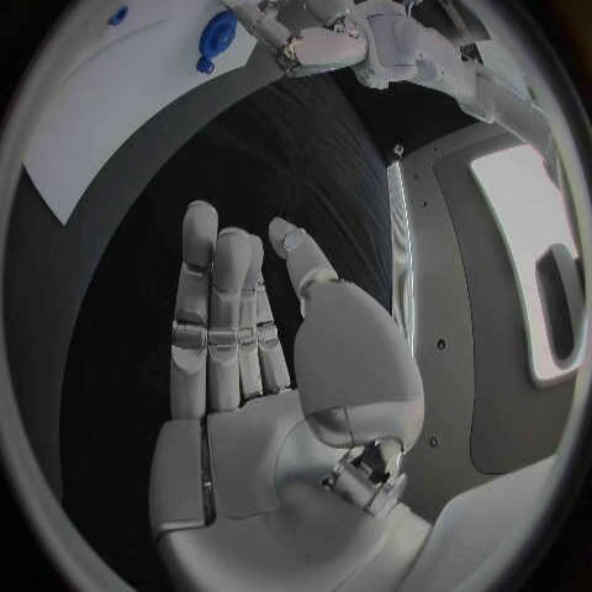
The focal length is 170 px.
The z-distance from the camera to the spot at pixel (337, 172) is 121 cm.
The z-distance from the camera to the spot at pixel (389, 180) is 238 cm.
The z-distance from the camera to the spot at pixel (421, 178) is 182 cm.
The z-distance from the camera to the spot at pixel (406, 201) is 200 cm.
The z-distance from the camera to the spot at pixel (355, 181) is 142 cm.
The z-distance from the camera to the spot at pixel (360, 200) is 144 cm.
